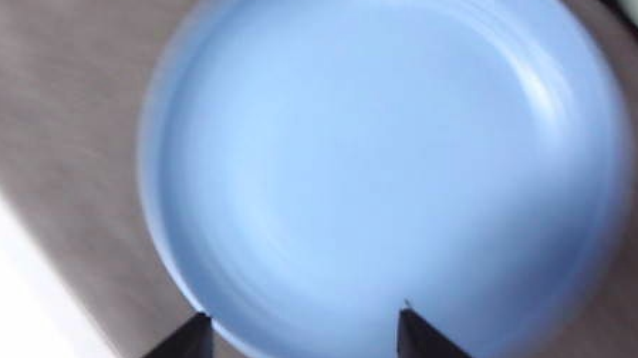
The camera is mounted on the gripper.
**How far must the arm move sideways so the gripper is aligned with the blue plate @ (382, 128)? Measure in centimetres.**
right by 4

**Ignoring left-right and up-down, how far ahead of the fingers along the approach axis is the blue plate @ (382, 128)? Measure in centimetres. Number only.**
18

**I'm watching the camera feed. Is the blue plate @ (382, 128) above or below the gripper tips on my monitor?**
above

